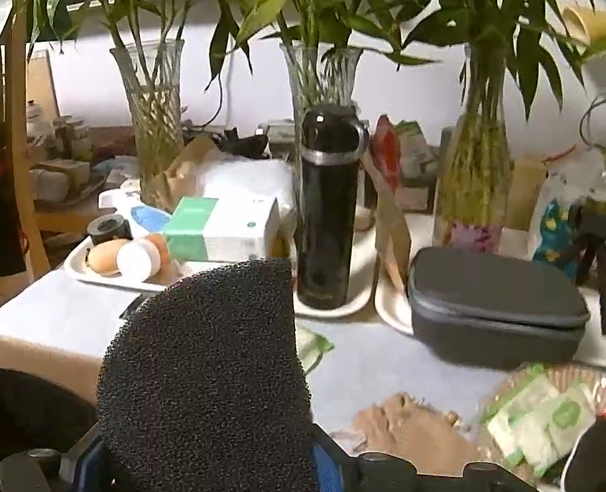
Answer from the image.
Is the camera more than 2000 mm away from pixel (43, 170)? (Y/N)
N

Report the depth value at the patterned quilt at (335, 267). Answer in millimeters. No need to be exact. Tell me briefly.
I can't spot any patterned quilt.

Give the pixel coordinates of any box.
(497, 313)

